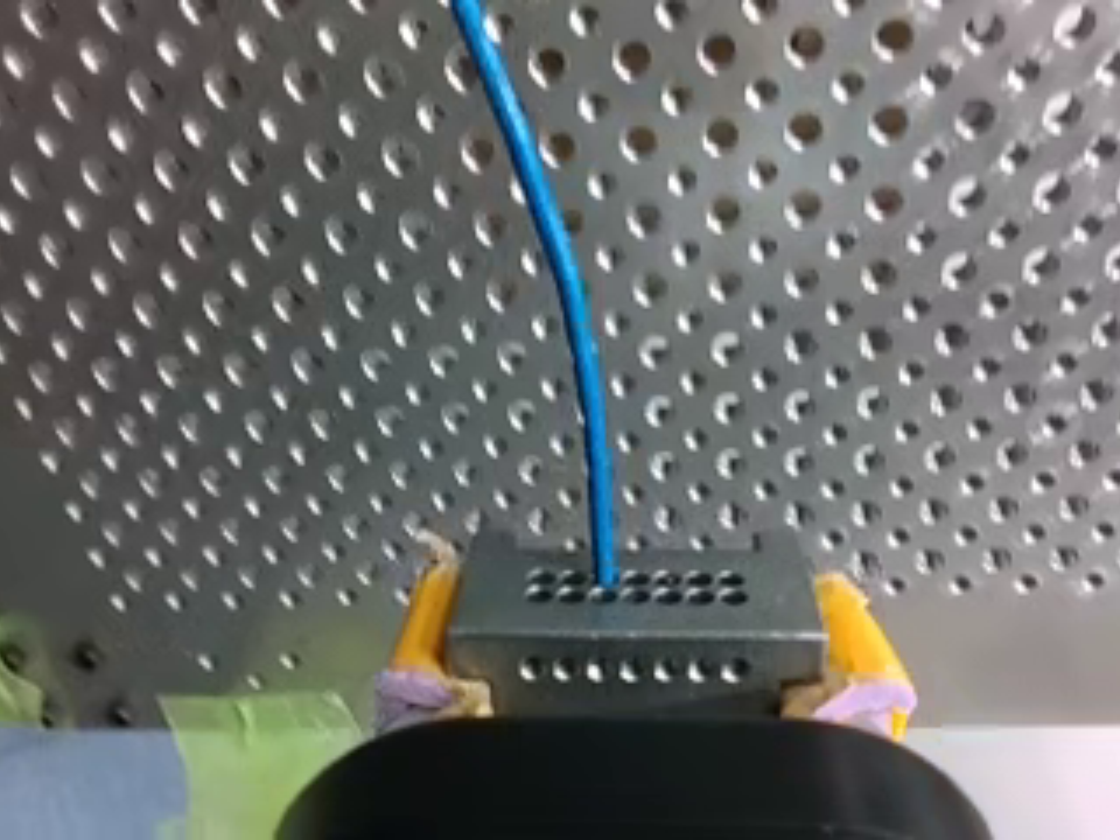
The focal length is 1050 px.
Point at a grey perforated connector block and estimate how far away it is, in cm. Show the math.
Position in the image: (677, 642)
Edge pixels: (453, 623), (820, 623)
Size in the image = 820 - 453 = 367 px
Real size ≈ 4.1 cm
Depth = focal length · real size / size in the image = 1050 · 4.1 / 367 = 11.7 cm
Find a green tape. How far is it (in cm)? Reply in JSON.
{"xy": [260, 740], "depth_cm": 40.2}
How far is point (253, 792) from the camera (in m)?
0.41
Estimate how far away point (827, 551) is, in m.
0.33
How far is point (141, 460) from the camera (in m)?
0.33
